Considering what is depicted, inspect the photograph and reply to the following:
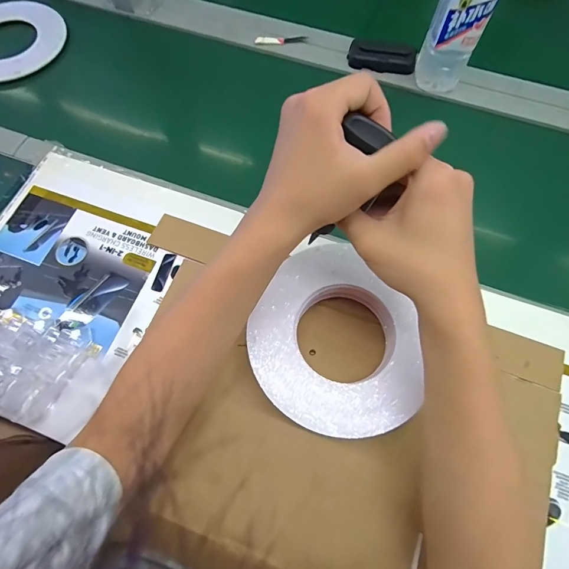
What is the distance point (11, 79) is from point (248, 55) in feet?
1.715

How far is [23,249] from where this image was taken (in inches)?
18.19

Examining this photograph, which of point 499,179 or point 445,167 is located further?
point 499,179

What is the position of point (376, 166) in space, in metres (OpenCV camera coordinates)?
(0.061, -0.078, 0.234)

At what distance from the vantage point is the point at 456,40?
486mm

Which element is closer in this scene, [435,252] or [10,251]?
[435,252]

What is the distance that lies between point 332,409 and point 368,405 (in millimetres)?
34

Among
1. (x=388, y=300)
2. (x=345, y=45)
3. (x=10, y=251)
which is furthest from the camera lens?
(x=345, y=45)

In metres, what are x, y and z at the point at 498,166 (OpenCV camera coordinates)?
(0.370, -0.204, 0.612)

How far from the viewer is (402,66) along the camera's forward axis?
56.9 centimetres

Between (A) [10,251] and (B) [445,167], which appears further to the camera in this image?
(A) [10,251]

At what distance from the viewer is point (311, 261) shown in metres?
0.379

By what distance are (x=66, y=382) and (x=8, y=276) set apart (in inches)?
6.71

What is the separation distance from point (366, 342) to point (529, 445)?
0.655 ft

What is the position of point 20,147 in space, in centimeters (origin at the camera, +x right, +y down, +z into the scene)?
(-39.9, -20.6, 53.4)

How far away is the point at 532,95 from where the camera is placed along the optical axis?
58.8cm

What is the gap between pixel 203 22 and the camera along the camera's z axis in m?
0.600

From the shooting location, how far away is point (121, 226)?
0.475m

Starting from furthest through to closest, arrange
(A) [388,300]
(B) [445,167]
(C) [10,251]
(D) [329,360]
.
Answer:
(C) [10,251] → (D) [329,360] → (A) [388,300] → (B) [445,167]

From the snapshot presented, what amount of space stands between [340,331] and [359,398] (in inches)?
3.99

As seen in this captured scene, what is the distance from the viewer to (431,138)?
22.7cm

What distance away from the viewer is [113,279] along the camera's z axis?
0.447 metres

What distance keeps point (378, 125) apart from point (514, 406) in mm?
345
